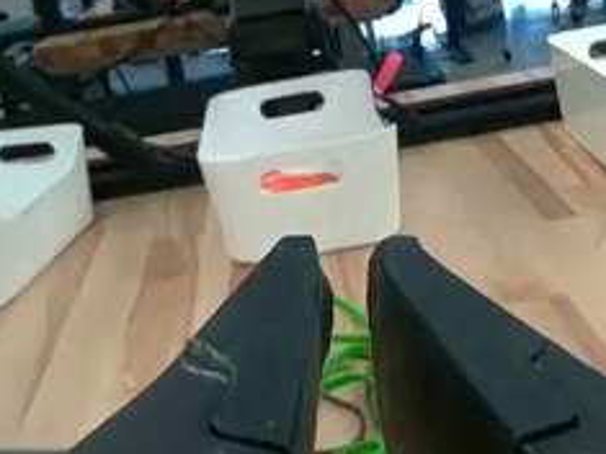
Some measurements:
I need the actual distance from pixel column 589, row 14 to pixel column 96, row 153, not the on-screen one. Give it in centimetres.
325.7
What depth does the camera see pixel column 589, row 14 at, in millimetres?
3603
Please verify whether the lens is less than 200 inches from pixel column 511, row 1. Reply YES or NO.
YES
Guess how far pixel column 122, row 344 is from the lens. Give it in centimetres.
51.9
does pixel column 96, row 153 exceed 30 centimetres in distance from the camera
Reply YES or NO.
YES
